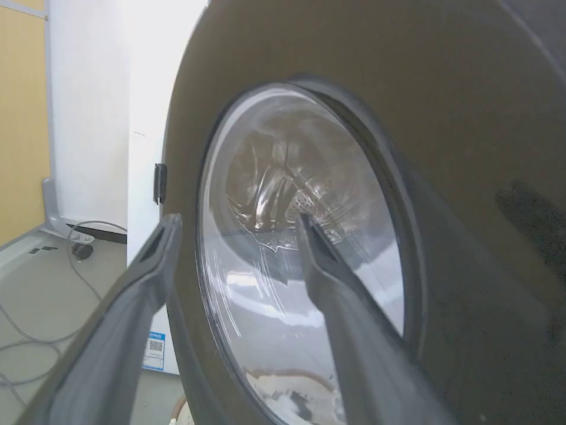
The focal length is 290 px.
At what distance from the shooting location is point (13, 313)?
2.208ft

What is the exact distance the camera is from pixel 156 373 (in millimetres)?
624

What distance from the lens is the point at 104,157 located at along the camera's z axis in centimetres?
95.2

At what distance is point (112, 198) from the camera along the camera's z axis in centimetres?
101.1

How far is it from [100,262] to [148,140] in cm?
74.5

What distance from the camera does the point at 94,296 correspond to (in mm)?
793

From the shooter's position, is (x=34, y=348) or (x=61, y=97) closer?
(x=34, y=348)

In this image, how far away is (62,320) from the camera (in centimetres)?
69.6

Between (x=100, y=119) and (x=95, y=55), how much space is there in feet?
0.670

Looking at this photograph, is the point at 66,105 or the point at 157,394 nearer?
the point at 157,394

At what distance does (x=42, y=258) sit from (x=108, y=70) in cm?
69.2

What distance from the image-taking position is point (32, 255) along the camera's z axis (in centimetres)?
89.9

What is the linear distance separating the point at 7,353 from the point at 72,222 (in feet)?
1.867

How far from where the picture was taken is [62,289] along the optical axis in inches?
31.11

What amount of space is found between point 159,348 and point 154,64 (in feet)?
1.783

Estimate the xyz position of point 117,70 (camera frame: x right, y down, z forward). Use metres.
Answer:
(-0.537, -0.462, 0.849)

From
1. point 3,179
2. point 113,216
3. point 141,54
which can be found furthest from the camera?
point 113,216

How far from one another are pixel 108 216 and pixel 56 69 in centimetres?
54.0

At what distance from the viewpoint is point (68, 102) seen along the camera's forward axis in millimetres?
870

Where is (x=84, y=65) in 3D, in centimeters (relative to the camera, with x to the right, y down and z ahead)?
(-64.9, -48.2, 83.5)

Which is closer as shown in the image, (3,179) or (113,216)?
(3,179)

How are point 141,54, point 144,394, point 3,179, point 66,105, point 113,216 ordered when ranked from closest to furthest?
point 141,54
point 144,394
point 3,179
point 66,105
point 113,216

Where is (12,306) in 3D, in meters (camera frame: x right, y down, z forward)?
(-0.753, 0.266, 0.692)
